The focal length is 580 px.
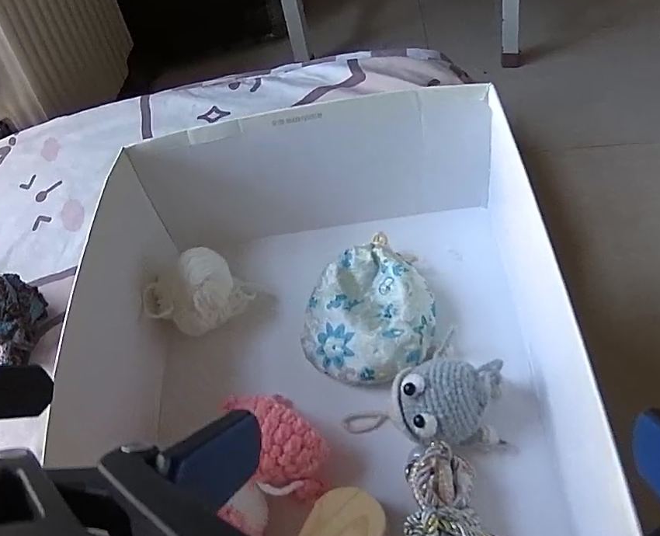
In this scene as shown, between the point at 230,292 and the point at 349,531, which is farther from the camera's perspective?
the point at 230,292

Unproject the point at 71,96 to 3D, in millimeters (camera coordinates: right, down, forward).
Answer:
(-394, -246, 769)

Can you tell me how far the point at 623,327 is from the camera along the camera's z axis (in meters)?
0.530

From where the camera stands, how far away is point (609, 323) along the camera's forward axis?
21.16 inches

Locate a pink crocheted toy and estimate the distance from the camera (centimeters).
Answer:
(286, 440), 31.2 centimeters

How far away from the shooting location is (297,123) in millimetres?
383

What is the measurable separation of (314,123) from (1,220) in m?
0.421

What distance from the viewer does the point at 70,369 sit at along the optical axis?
29.3 centimetres

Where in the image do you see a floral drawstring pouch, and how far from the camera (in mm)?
(371, 316), 368 mm

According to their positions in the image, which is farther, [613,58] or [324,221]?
[613,58]

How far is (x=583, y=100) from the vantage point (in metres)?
0.756

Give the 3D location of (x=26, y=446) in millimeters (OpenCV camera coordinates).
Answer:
(-246, 135, 395)

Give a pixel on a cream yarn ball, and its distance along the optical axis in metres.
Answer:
[204, 289], 0.387 metres

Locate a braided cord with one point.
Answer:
(441,510)

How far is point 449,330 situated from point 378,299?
0.175 ft

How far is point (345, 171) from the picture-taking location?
16.34 inches

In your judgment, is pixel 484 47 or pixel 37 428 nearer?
pixel 37 428

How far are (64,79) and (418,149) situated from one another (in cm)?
60.6

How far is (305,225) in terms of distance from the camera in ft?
1.500

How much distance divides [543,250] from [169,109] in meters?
0.480

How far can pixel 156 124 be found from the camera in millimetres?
608
